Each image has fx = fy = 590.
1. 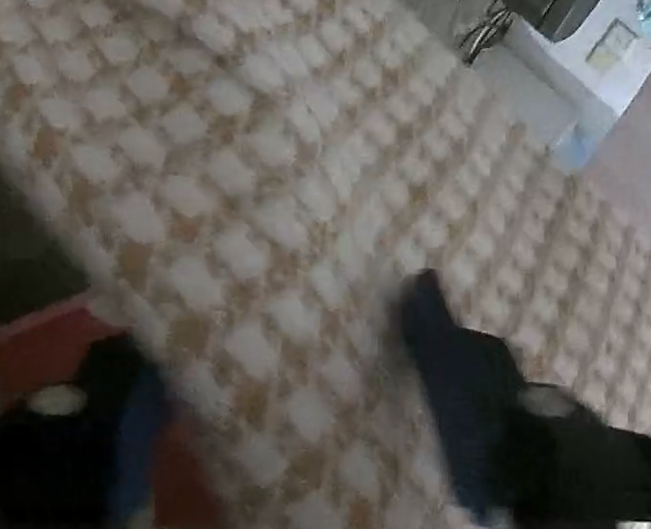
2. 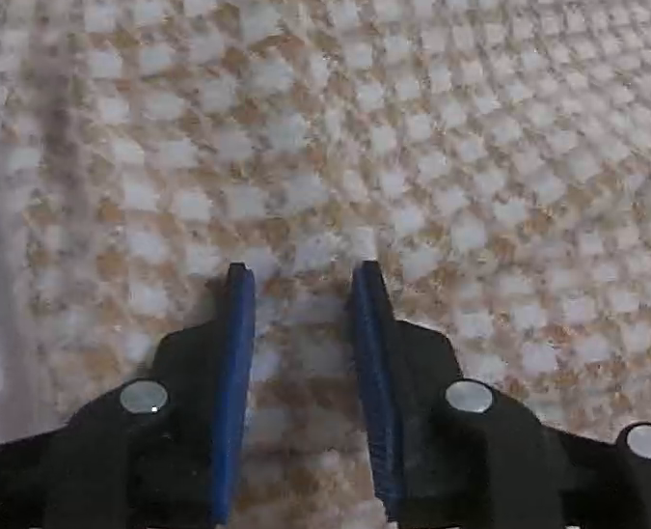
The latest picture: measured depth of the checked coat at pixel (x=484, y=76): 0.16 m.
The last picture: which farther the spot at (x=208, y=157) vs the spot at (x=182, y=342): The spot at (x=208, y=157).
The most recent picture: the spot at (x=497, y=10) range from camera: 0.17 m.
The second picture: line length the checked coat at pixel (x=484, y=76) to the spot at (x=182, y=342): 0.12 m.
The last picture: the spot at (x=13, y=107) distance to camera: 0.13 m.
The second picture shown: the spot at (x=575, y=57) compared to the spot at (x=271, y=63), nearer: The spot at (x=271, y=63).
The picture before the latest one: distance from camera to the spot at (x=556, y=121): 1.55 m.
